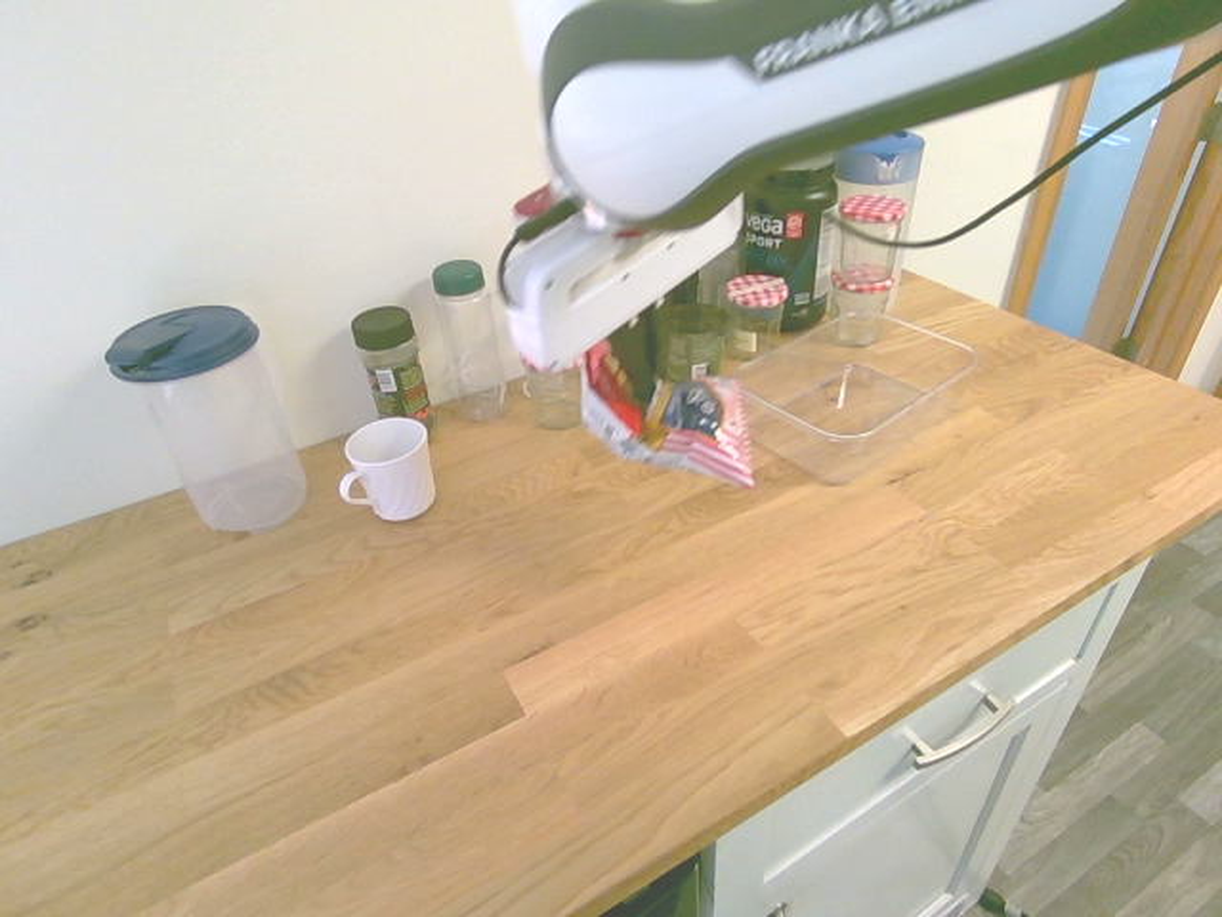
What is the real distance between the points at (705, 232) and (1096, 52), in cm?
31.9
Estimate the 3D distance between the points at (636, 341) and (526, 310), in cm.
11.1
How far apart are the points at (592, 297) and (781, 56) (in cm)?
23.7
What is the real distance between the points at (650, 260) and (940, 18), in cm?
28.1
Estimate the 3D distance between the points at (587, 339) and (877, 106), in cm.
26.5
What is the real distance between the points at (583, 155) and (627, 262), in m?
0.181
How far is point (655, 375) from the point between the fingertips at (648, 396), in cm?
3.0
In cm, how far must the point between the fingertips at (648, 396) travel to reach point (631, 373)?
3.3
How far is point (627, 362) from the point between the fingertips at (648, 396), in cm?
4.6
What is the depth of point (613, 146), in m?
0.310
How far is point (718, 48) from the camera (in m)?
0.276
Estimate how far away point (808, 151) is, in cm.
28.9
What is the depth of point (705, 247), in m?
0.548
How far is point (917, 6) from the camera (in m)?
0.242
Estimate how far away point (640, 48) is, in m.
0.288
